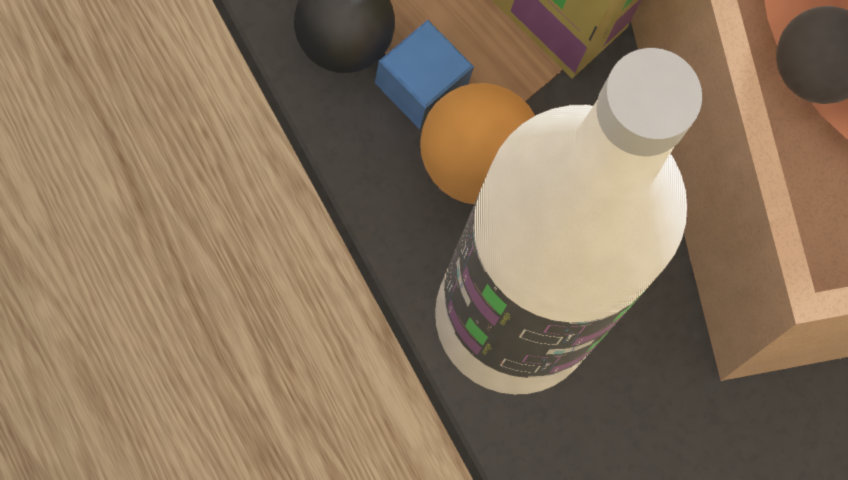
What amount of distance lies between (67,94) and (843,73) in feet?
3.748

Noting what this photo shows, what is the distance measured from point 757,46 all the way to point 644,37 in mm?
61

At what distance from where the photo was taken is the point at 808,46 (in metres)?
0.810

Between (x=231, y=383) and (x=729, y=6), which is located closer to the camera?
(x=729, y=6)

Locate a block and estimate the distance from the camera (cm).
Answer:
[422, 72], 82.5 cm

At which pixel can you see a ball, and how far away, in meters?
(469, 136), 0.794 meters

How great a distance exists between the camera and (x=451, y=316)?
0.779m

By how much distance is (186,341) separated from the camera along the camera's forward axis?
1.745 m

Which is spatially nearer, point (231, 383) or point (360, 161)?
point (360, 161)

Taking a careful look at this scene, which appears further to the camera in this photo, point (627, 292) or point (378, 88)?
point (378, 88)

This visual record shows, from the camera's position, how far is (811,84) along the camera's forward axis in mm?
815

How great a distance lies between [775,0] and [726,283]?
6.10 inches

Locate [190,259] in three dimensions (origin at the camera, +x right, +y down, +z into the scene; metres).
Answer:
(-0.235, 0.020, 1.768)

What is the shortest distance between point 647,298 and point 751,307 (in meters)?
0.081

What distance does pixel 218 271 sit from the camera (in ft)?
5.800

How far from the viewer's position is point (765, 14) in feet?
2.893

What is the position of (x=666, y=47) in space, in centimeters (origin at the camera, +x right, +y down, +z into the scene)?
(11.4, -9.0, 82.6)

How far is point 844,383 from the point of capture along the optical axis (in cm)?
83.9

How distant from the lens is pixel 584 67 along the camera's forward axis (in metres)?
0.870
